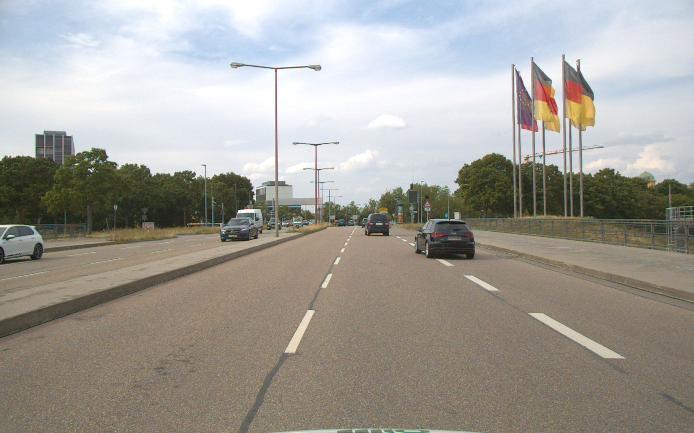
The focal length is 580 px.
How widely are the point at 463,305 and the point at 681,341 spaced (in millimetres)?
3543

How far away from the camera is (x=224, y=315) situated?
8.68m

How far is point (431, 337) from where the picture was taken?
7220 mm

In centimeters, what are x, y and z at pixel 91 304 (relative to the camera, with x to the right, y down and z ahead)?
(-417, 140, 930)

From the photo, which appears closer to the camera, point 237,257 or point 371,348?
point 371,348

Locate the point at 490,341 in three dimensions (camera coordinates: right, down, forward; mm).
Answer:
(1643, 1465, 6942)

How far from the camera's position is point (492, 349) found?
6.56 m

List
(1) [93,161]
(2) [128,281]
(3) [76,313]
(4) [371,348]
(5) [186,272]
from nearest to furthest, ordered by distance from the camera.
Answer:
(4) [371,348] → (3) [76,313] → (2) [128,281] → (5) [186,272] → (1) [93,161]

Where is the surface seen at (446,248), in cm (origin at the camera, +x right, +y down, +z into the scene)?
(329, 119, 2032)

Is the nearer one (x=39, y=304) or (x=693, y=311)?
(x=39, y=304)

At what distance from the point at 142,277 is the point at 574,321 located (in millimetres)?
8208

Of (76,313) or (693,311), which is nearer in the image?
(76,313)

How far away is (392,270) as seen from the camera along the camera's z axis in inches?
649

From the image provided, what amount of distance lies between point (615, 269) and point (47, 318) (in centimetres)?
1289

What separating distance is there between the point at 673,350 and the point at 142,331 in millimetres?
6350

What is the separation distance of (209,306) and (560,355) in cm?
557

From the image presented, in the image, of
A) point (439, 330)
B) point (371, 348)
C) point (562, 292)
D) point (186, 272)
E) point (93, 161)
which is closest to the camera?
point (371, 348)

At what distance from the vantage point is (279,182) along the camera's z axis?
119ft

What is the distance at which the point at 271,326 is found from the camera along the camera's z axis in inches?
306

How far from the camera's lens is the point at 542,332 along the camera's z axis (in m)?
7.53

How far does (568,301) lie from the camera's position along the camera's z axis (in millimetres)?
10562

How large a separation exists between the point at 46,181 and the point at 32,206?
4.01m

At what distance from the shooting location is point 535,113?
7105 cm
